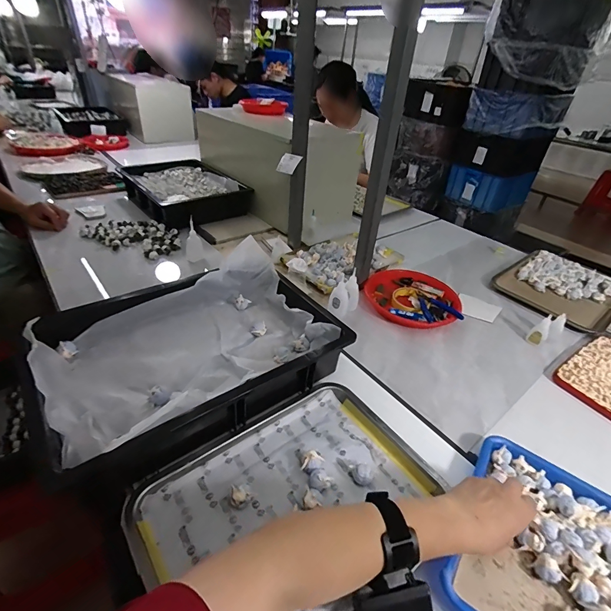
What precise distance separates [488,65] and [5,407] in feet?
9.547

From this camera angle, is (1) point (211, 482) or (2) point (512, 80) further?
(2) point (512, 80)

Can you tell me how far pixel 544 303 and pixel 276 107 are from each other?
137.9 centimetres

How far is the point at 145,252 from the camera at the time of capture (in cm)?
116.2

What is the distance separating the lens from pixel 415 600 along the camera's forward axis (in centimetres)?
32.0

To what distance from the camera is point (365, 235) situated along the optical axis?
31.11 inches

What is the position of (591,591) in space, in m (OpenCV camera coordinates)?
(0.309, 0.309, 0.377)

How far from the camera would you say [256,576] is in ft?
0.895

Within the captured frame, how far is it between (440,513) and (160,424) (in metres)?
0.332

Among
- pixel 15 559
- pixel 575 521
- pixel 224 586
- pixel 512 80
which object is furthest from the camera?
pixel 512 80

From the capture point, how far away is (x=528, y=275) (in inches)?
37.22

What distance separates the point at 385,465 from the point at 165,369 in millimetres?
370

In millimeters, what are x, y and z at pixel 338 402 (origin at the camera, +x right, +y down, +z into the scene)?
(56, 162, 583)

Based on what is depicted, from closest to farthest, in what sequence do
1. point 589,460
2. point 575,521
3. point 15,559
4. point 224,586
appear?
point 224,586 → point 575,521 → point 589,460 → point 15,559

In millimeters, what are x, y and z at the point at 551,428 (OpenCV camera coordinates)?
(408, 204, 580)

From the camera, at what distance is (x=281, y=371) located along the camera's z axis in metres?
0.514

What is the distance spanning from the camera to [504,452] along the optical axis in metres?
0.501

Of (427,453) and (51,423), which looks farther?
(427,453)

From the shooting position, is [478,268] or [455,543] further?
[478,268]

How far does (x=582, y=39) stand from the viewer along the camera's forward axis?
1.826m

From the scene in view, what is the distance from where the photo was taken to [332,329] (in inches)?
24.30

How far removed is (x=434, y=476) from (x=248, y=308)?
1.540 ft

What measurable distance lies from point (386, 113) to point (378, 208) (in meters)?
0.186
